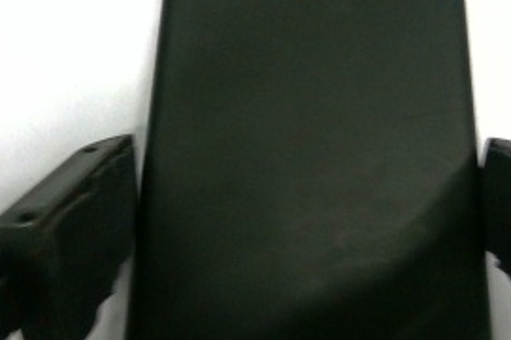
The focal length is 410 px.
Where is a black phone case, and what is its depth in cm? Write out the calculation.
Location: (310, 267)
Edge pixels: (148, 144), (474, 144)
Apparent span = 474 - 148 = 326 px
Physical span ≈ 7.3 cm
Depth = focal length × physical span / apparent span = 410 × 7.3 / 326 = 9.2 cm
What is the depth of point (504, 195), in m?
0.08
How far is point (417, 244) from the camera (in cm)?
8.6
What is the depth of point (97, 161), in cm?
8.1
